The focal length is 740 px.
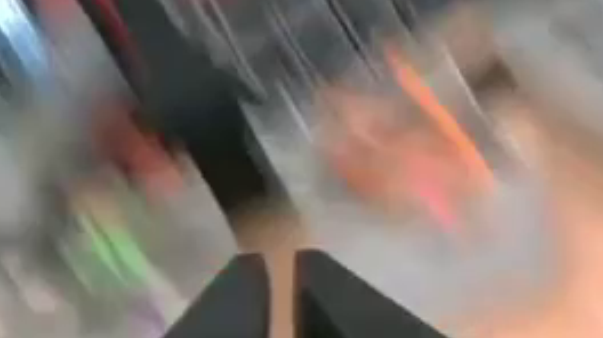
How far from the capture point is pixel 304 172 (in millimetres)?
566

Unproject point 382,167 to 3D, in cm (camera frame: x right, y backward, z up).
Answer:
(5.6, -55.1, 0.1)

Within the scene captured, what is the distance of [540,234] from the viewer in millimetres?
431

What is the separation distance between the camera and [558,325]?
16.48 inches

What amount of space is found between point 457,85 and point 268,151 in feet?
0.570

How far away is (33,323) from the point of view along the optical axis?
57.3 centimetres

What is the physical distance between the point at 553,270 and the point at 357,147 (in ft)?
0.576

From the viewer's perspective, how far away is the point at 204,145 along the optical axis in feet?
2.043

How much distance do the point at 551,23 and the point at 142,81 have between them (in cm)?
32.9

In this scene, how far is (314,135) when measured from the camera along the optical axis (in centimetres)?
58.8

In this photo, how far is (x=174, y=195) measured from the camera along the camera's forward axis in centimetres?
62.0

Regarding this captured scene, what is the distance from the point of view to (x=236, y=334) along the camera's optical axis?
77 mm

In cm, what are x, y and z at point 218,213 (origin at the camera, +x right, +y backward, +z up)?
(-7.2, -62.1, -3.7)

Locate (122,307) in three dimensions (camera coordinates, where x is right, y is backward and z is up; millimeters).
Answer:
(-138, -555, -106)

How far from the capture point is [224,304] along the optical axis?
8.5 centimetres

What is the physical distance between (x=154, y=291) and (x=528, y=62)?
31.3 centimetres
